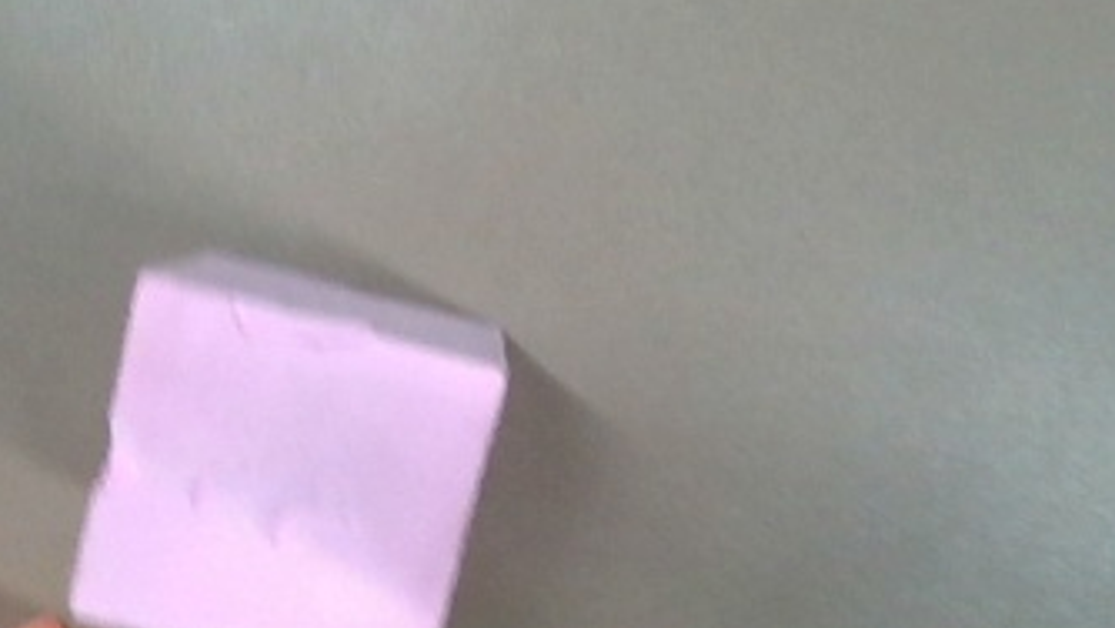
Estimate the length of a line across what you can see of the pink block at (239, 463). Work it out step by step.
True span ≈ 6.1 cm
Edge pixels: (110, 431), (470, 521)
Apparent span = √((470 − 110)² + (521 − 431)²) = 371 px
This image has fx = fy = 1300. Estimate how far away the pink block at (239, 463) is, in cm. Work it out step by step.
Distance from the camera = focal length × true span ÷ apparent span = 1300 × 6.1 ÷ 371 = 21.4 cm
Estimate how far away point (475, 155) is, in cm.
26.2
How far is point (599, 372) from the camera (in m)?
0.267
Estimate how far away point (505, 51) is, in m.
0.258
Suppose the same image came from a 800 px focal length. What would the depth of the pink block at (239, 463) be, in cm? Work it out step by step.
Distance from the camera = focal length × true span ÷ apparent span = 800 × 6.1 ÷ 371 = 13.2 cm
